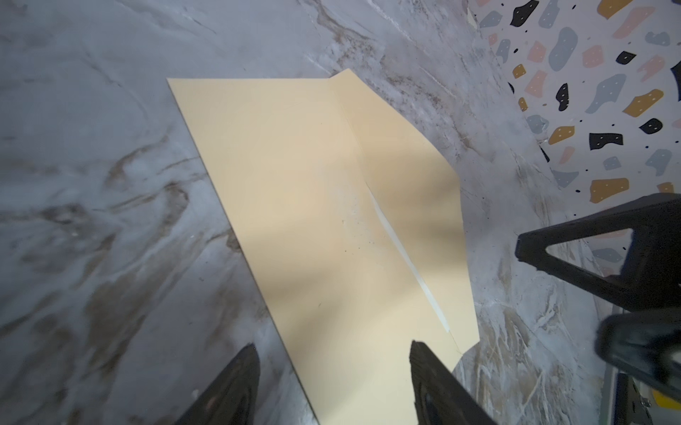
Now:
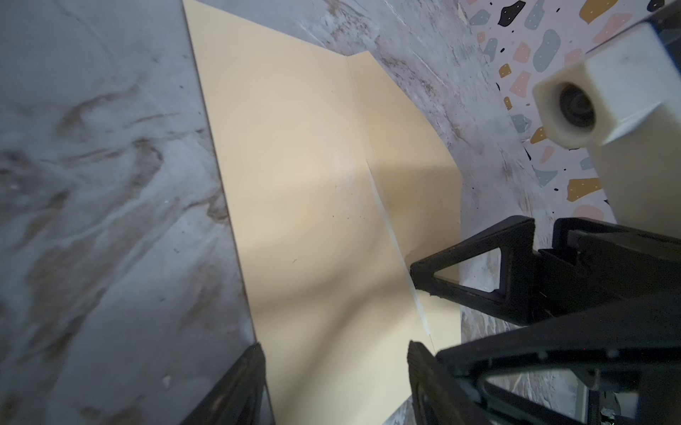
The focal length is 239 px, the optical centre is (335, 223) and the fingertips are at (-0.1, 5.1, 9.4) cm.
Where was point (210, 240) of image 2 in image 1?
[229, 268]
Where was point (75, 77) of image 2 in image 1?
[118, 135]
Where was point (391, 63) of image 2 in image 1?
[396, 82]
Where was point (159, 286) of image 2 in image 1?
[188, 311]
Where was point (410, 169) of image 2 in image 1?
[412, 187]
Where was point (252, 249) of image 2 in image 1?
[265, 275]
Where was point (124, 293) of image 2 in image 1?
[160, 318]
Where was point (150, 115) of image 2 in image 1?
[178, 161]
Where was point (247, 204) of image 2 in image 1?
[257, 237]
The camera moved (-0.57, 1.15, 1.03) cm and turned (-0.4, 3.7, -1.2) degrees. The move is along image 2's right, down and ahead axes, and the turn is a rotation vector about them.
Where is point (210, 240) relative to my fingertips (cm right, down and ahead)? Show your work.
Match in image 1: (229, 268)
Lens distortion: small
With the camera's turn undone = (229, 268) rotated by (0.4, -3.7, 1.2) degrees = (209, 265)
Parallax in y = 265 − 240 = 25 px
Pixels from centre = 265 − 223 = 42 px
Depth = (focal length × move down − pixels from centre × move ahead) ÷ parallax = (239 × 1.15 − 42 × 1.03) ÷ 25 = (274.85 − 43.26) ÷ 25 = 231.59 ÷ 25 = 9.3 cm
Right of the camera = (x − centre x) × depth ÷ focal length = (210 − 335) × 9.3 ÷ 239 = -4.9 cm
Down from the camera = (y − centre y) × depth ÷ focal length = (240 − 223) × 9.3 ÷ 239 = 0.7 cm
From the fingertips = (right, down, depth) − fingertips = (-4.9, 0.7, 9.3) − (-0.1, 5.1, 9.4) = (-4.8, -4.4, -0.1) cm
Between the fingers? no
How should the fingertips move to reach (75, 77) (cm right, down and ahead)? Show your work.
Match in image 1: (118, 135)
Lens distortion: small
With the camera's turn undone = (118, 135) rotated by (0.4, -3.7, 1.2) degrees = (89, 122)
Parallax in y = 122 − 77 = 45 px
Pixels from centre = 122 − 223 = -101 px
Depth = (focal length × move down − pixels from centre × move ahead) ÷ parallax = (239 × 1.15 − (-101) × 1.03) ÷ 45 = (274.85 − (-104.03)) ÷ 45 = 378.88 ÷ 45 = 8.4 cm
Right of the camera ≈ -9.2 cm
Down from the camera ≈ -4.9 cm
From the fingertips = (right, down, depth) − fingertips = (-9.2, -4.9, 8.4) − (-0.1, 5.1, 9.4) = (-9.1, -10.0, -1.0) cm
Between the fingers? no
